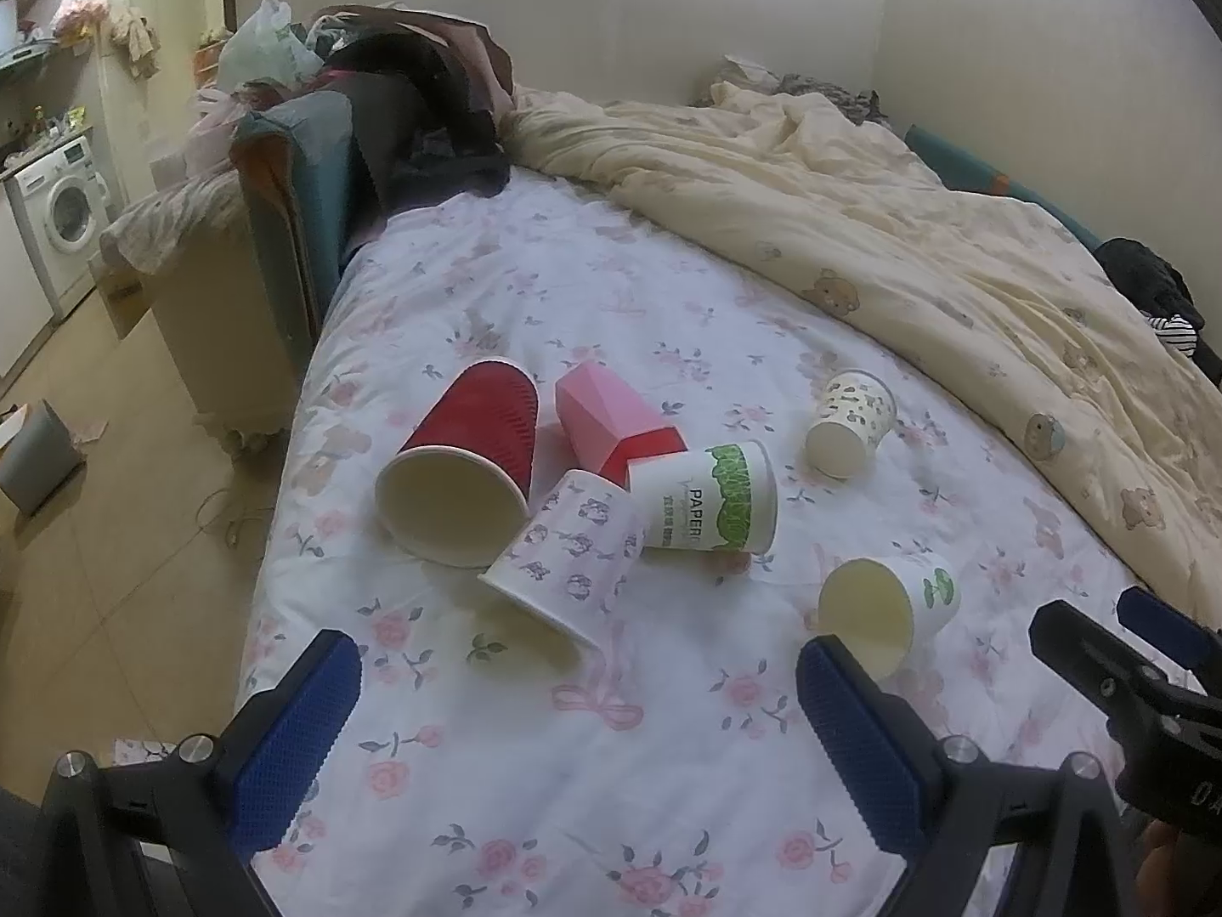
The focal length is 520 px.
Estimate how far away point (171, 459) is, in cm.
94.3
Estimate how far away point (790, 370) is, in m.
0.47
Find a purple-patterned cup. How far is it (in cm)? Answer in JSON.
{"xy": [564, 558], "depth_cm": 23.5}
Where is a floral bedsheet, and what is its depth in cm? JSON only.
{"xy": [574, 793], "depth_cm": 21.7}
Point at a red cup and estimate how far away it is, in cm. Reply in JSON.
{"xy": [463, 466], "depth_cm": 25.5}
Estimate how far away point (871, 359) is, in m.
0.47
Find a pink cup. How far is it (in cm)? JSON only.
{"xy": [608, 427], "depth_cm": 30.9}
